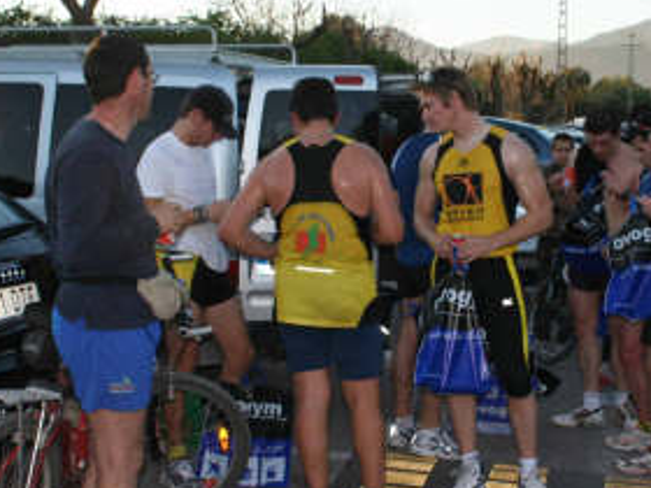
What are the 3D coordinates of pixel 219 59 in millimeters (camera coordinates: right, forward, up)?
(-751, 8424, 1322)

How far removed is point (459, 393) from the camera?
5.34 metres

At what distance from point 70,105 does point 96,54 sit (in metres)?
3.36

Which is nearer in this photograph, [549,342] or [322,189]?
[322,189]

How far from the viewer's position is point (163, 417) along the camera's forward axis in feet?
18.7

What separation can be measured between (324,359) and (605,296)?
7.51ft

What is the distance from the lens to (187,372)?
5.84 m

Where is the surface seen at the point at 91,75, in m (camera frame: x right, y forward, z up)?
(-0.80, 4.11, 0.58)

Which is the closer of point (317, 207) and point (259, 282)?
point (317, 207)

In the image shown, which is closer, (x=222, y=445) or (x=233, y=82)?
(x=222, y=445)

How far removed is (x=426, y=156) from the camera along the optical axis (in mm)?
5516

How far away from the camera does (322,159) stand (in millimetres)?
4838

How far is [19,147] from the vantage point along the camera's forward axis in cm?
746

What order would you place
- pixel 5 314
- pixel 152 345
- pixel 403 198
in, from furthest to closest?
pixel 403 198 > pixel 5 314 > pixel 152 345

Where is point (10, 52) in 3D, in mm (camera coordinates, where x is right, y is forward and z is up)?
(-2255, 8608, 1382)

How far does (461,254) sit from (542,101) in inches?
2077

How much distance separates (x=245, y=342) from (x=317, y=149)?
5.28 ft

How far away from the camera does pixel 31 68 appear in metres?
7.51

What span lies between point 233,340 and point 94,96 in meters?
2.24

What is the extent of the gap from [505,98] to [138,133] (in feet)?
165

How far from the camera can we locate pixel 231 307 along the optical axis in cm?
612

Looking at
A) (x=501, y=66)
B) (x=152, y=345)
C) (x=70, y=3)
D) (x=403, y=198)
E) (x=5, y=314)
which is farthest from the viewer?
(x=501, y=66)

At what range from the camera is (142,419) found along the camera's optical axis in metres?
4.24
